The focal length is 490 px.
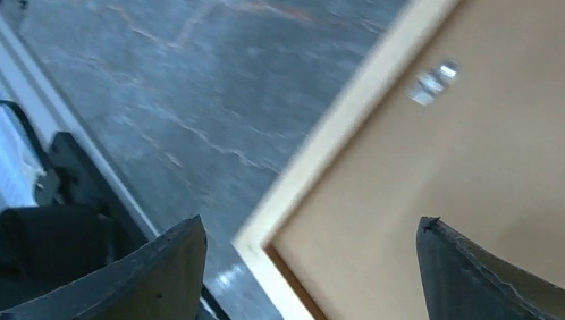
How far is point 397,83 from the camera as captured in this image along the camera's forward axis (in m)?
0.210

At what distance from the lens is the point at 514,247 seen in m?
0.180

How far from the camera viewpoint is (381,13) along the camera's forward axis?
22.9cm

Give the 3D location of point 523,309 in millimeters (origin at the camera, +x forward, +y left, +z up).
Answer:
(76, -39, -24)

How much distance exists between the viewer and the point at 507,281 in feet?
0.294

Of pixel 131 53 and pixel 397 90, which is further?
pixel 131 53

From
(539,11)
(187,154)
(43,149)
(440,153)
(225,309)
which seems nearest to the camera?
(539,11)

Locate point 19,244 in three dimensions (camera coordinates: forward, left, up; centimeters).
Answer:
(29.7, 15.4, -5.0)

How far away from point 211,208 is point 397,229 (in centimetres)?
12.9

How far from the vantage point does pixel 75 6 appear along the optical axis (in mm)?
402

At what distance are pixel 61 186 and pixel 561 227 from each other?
344 mm

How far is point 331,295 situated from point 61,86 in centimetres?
30.1

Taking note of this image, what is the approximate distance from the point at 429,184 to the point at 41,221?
0.240 metres

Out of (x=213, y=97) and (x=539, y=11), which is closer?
(x=539, y=11)

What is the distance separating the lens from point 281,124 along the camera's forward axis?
26.6cm

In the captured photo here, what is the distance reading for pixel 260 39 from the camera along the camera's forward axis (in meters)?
0.277

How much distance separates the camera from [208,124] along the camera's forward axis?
0.303 meters

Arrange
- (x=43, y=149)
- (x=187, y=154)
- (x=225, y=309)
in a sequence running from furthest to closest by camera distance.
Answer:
(x=43, y=149) → (x=187, y=154) → (x=225, y=309)

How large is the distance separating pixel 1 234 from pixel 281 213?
0.568 ft

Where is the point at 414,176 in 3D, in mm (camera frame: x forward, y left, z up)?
(206, -56, -7)

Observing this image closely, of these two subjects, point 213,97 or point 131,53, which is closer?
point 213,97

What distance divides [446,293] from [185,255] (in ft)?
0.218

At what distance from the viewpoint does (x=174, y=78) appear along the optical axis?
1.063 feet
